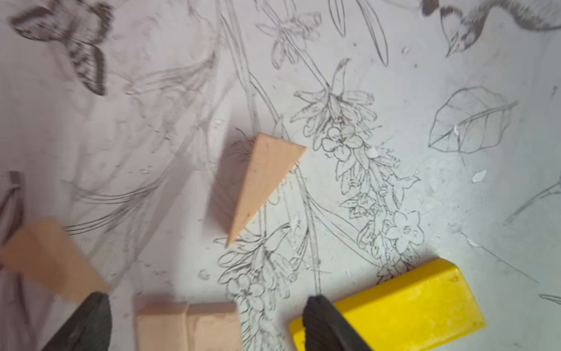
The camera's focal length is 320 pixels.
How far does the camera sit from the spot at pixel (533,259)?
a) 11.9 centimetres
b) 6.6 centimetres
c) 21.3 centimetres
c)
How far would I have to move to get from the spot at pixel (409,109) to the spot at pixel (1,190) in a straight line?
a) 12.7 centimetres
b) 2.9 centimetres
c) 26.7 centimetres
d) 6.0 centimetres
c)
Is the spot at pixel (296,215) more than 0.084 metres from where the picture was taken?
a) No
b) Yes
b)
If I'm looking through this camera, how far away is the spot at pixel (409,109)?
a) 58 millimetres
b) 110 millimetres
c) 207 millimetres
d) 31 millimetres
c)
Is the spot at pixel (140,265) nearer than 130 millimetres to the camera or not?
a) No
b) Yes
a)
